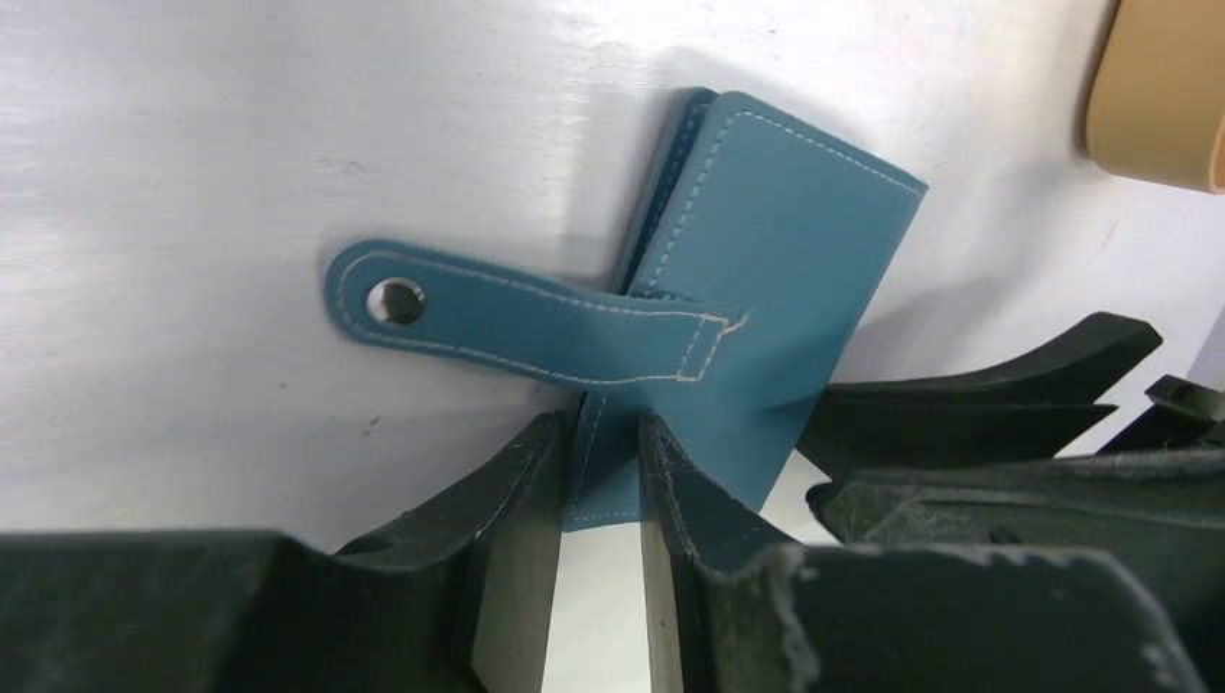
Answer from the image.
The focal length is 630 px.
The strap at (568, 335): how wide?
The strap at (568, 335): about 1.9 centimetres.
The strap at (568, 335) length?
I'd put the strap at (568, 335) at 7.9 centimetres.
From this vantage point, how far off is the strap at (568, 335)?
About 12.3 centimetres from the camera.
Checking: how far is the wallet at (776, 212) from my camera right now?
Its depth is about 13.1 centimetres.
